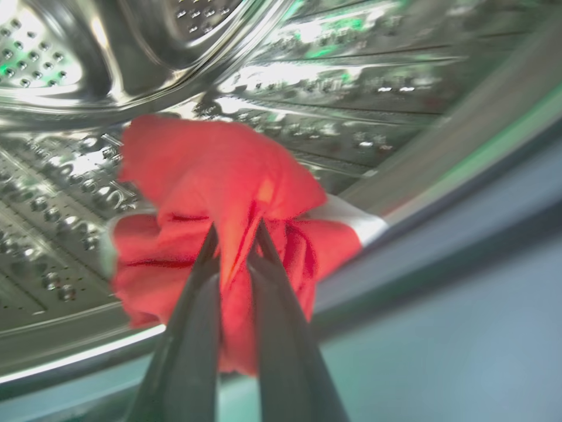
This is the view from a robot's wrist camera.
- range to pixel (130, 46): 30.1 centimetres.
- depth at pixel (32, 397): 12.0 centimetres.
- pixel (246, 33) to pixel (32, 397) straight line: 37.7 centimetres.
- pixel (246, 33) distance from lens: 33.6 centimetres.
